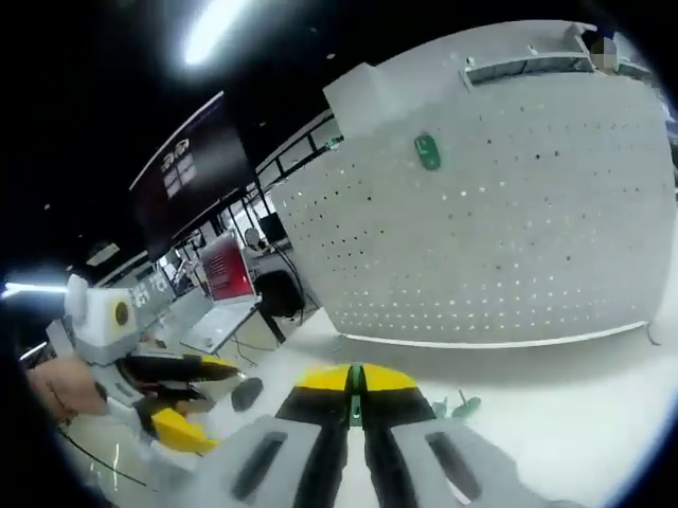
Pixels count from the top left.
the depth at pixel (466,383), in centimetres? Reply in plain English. From the viewpoint of this photo, pixel (466,383) is 27 cm away.
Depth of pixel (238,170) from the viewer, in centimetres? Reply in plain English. Pixel (238,170) has a depth from the camera of 53 cm.
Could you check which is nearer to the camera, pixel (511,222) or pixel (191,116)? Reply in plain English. Measured from the camera, the closer of pixel (511,222) and pixel (191,116) is pixel (511,222).
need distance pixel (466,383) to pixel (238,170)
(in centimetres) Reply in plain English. Taking depth into account, pixel (466,383) and pixel (238,170) are 70 cm apart.
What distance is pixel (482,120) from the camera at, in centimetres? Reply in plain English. From where the picture was taken, pixel (482,120) is about 18 cm away.
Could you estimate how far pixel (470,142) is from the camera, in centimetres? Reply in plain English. The distance from the camera to pixel (470,142) is 20 cm.
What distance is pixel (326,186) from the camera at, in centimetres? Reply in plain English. The range from the camera to pixel (326,186) is 34 cm.
